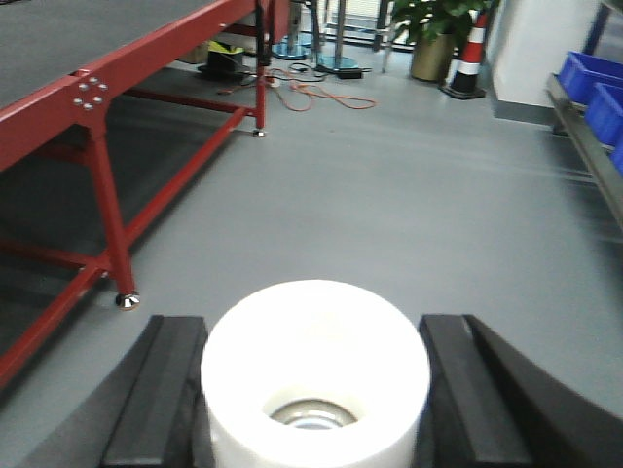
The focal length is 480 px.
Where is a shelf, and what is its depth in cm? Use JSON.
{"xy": [584, 136], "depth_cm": 208.6}
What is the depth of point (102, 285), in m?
1.664
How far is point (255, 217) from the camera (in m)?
2.035
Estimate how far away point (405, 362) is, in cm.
10.4
